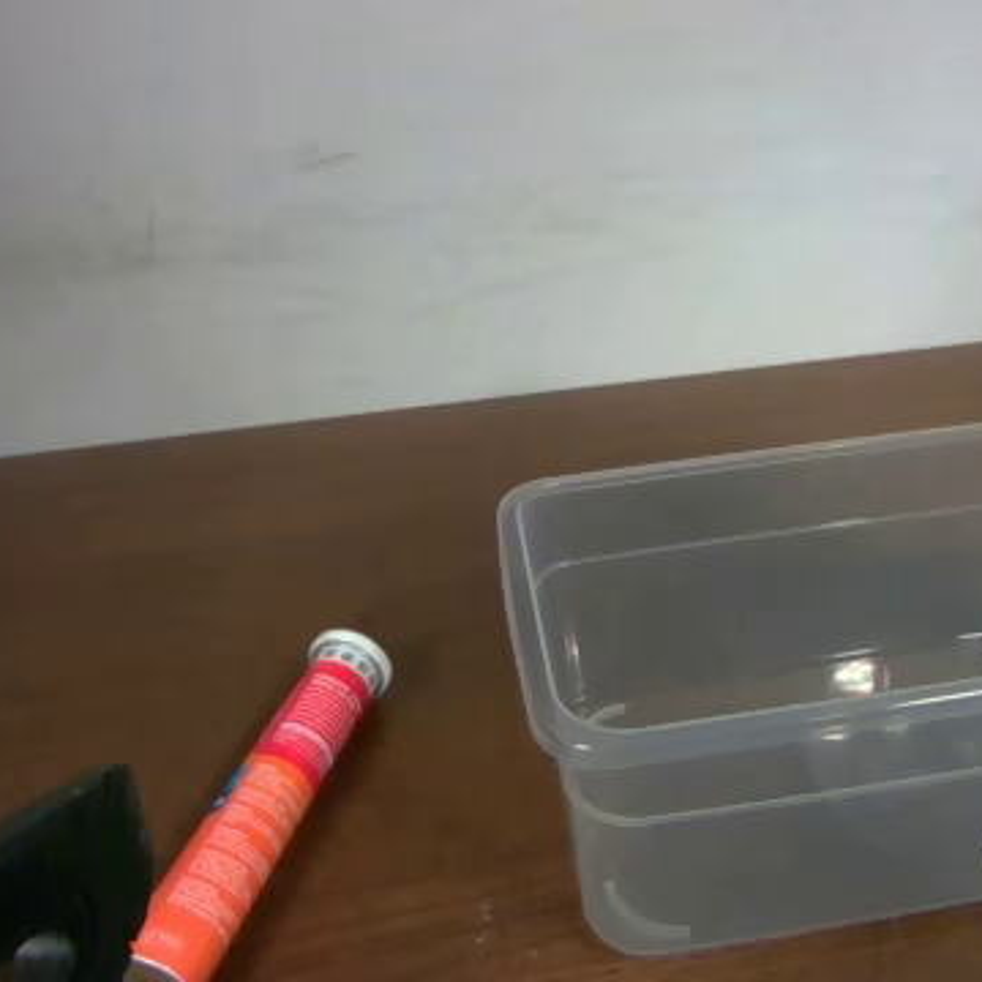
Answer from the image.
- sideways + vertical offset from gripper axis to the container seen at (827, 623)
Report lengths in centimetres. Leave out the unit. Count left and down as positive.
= (-9.9, 13.4)
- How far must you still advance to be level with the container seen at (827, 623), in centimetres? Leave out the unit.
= 23.0
